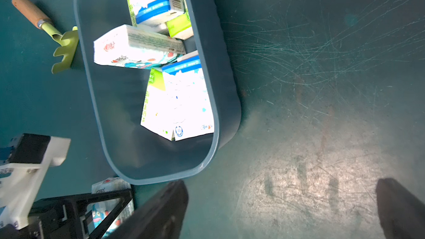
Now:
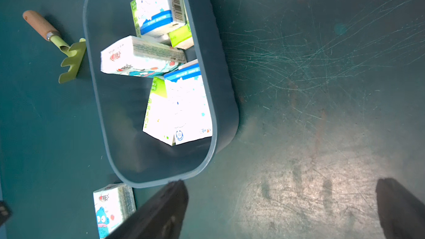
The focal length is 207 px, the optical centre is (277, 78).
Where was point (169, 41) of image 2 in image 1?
[166, 31]
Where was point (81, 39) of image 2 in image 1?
[74, 28]
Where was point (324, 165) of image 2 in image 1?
[331, 163]
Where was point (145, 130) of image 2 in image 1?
[143, 123]
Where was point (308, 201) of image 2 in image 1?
[313, 199]
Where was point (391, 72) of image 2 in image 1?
[405, 67]
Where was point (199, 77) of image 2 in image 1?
[199, 70]
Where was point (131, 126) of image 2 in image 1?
[128, 119]
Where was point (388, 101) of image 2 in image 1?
[401, 98]
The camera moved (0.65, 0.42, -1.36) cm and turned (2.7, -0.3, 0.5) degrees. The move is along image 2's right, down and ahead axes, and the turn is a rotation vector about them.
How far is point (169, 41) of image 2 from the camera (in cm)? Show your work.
Match in image 1: (166, 31)
Lens distortion: small
Without the rotation = (166, 31) rotated by (-2.7, 0.3, -0.5) degrees = (168, 42)
Parallax in x = 168 - 169 = -1 px, too small to triangulate
Estimated depth: about 27.4 cm
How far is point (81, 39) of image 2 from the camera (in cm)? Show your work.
Match in image 1: (74, 28)
Lens distortion: small
Without the rotation = (74, 28) rotated by (-2.7, 0.3, -0.5) degrees = (78, 40)
Parallax in x = 78 - 81 = -3 px, too small to triangulate
Estimated depth: about 36.2 cm
